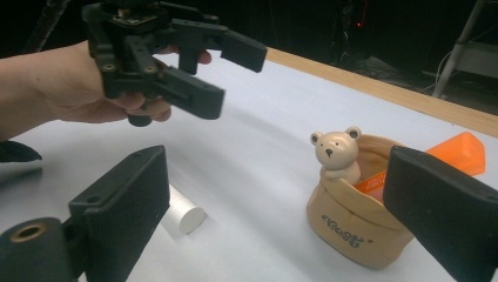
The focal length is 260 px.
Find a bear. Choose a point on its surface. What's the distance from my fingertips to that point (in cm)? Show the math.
Where the fingertips would meet: pixel (269, 155), depth ~ 11.2 cm
Bear: pixel (336, 143), depth ~ 16.4 cm
Ahead = object depth - fingertip depth = 16.4 - 11.2 = 5.2 cm
Right of the fingertips ~ 4.7 cm
Down from the fingertips ~ -0.5 cm
Straight-line distance = sqrt(ahead**2 + right**2 + down**2) = sqrt(5.2**2 + 4.7**2 + (-0.5)**2) = 7.0 cm
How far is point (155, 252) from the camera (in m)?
0.217
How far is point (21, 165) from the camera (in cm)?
31.0
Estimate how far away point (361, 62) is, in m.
1.991
